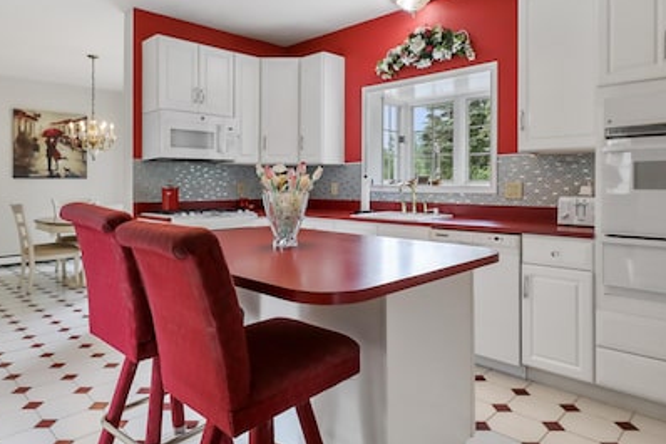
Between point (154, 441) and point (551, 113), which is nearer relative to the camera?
point (154, 441)

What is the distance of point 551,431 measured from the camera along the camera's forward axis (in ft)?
7.85

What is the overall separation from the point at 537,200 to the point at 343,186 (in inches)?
74.6

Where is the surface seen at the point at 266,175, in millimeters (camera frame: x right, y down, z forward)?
(-280, -202, 2014)

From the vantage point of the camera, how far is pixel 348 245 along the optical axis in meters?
2.11

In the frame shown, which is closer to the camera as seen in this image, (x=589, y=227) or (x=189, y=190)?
(x=589, y=227)

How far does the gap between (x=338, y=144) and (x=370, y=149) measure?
321 mm

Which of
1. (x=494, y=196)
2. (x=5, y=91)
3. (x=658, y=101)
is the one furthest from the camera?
(x=5, y=91)

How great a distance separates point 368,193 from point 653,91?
2349 millimetres

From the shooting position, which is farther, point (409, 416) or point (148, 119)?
point (148, 119)

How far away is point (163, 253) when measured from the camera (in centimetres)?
115

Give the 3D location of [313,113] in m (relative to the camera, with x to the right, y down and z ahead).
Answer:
(-0.18, -1.04, 4.48)

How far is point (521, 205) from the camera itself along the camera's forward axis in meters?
3.45

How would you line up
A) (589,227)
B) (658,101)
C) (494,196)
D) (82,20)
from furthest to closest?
(82,20)
(494,196)
(589,227)
(658,101)

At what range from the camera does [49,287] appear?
5541 millimetres

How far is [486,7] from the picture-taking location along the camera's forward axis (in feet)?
11.6

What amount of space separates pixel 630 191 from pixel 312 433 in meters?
1.97

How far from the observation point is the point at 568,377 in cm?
280

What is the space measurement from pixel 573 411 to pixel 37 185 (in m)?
7.36

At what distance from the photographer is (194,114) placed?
4.09 m

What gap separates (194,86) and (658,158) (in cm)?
338

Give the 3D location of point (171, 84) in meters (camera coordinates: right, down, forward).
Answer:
(-1.35, -1.15, 3.91)

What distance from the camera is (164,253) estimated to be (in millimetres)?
1135
